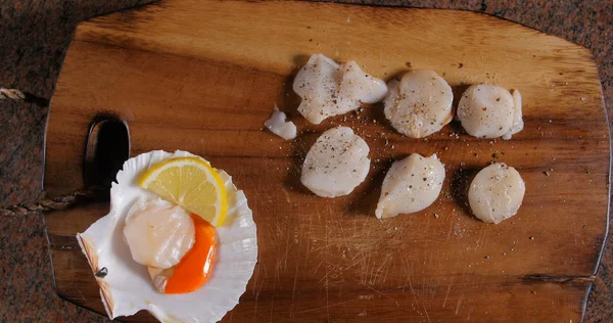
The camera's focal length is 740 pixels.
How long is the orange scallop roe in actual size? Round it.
5 centimeters
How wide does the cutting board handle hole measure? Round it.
3 centimeters
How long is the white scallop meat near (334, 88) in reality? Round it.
6 centimeters
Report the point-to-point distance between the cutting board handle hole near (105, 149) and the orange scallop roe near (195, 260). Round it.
10 centimeters
